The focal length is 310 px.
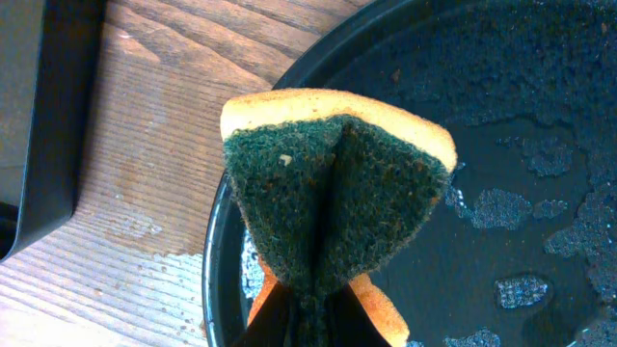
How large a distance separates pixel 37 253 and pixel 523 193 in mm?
302

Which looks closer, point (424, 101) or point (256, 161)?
point (256, 161)

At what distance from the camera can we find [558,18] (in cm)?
16.2

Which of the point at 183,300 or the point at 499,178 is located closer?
the point at 499,178

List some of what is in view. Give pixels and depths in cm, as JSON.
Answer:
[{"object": "folded sponge", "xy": [332, 193], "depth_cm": 7.5}]

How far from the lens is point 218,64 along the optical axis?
0.583 ft

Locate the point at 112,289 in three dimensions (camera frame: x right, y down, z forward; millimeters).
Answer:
(-129, 75, 201)

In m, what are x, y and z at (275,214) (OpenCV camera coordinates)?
(-0.008, 0.009, 0.071)

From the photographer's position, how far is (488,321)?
18.9 cm

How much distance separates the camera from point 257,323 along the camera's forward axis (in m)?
0.06

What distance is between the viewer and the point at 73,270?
200 mm

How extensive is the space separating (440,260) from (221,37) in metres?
0.18

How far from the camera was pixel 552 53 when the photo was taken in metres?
0.17

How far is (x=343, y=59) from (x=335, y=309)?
0.432 feet

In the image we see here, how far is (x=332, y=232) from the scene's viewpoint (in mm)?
75

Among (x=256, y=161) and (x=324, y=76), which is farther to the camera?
(x=324, y=76)

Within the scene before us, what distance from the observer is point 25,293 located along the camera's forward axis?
0.672 ft

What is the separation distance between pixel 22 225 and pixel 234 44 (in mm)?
140
